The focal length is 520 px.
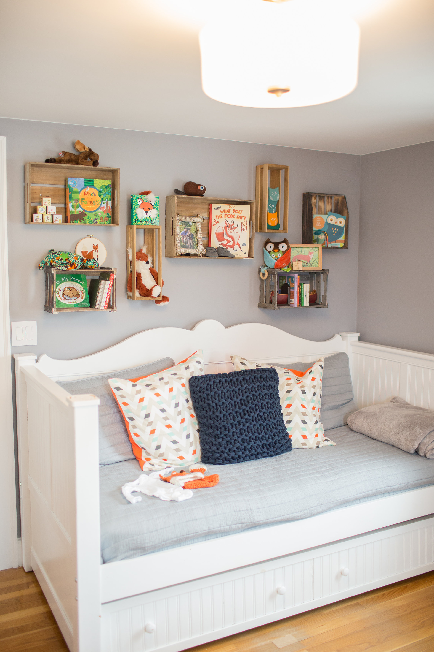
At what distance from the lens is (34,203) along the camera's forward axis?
2498 mm

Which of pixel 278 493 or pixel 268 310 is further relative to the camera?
pixel 268 310

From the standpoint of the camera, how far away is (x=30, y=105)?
7.30 ft

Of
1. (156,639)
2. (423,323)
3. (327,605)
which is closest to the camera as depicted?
(156,639)

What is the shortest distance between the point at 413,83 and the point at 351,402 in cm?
185

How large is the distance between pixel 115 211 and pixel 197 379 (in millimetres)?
930

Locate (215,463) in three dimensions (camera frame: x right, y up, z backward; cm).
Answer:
(-1, -62, -239)

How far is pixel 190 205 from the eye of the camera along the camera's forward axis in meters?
2.87

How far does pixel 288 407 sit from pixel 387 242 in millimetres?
1259

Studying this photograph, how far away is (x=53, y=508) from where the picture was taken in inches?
80.2

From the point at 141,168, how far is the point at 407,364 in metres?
1.84

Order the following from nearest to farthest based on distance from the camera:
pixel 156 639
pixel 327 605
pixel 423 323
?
pixel 156 639 → pixel 327 605 → pixel 423 323

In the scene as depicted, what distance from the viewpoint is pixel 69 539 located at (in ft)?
5.94

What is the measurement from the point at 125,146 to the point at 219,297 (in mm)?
956

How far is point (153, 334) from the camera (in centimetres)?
279

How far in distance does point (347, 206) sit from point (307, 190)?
11.6 inches

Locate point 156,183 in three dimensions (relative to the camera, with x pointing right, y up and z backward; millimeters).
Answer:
(-319, 752, -2768)

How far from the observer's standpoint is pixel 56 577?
204 centimetres

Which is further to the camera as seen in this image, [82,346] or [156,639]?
[82,346]

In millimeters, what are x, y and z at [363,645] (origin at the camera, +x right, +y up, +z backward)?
(567, -1235, -2033)

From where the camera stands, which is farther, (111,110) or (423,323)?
(423,323)

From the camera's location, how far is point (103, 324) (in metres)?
2.71

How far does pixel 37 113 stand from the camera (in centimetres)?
235
